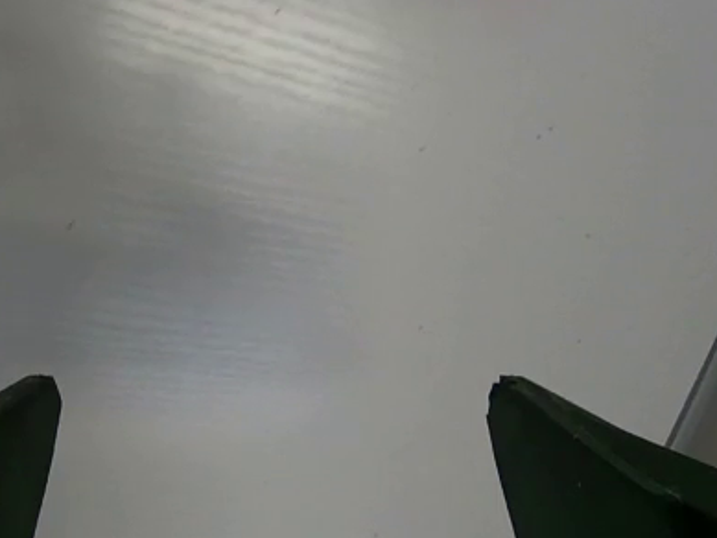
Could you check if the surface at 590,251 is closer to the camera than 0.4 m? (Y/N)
Y

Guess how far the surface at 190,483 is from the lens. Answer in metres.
roughly 0.259 m

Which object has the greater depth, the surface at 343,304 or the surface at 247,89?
the surface at 343,304

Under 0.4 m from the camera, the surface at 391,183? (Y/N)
Y

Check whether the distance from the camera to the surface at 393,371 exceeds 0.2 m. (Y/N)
Y

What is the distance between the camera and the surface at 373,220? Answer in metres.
roughly 0.251 m

